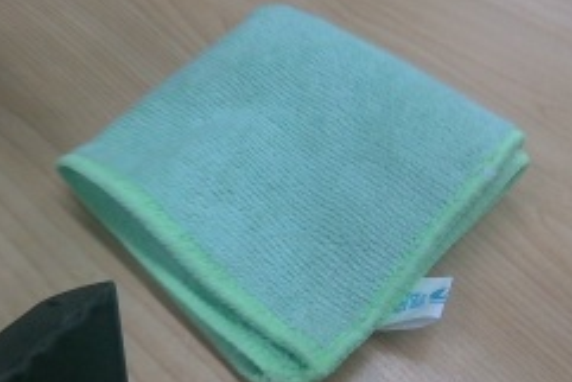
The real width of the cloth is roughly 0.12 m.
